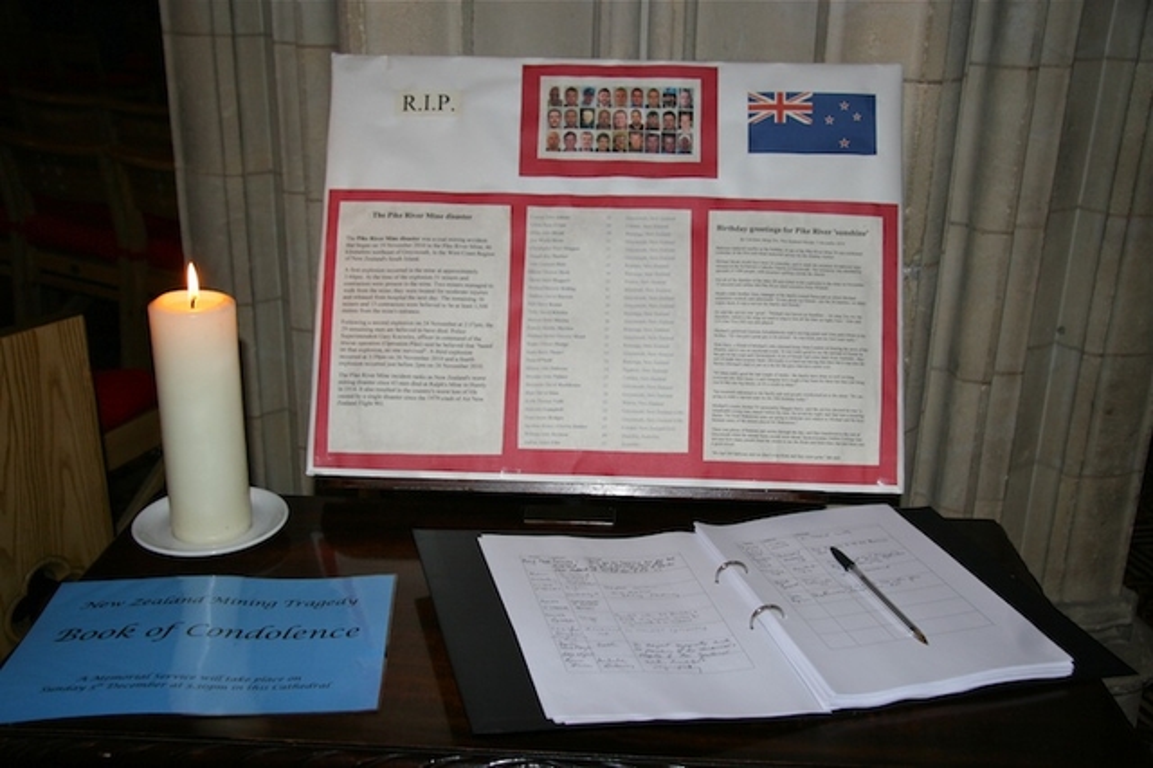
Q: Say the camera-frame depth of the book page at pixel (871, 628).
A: About 1.47 m
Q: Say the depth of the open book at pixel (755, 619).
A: About 1.49 m
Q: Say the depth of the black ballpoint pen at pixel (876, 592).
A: About 1.51 m
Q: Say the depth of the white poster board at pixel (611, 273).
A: About 1.69 m
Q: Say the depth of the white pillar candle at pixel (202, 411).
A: About 1.60 m
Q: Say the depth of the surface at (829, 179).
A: About 1.70 m
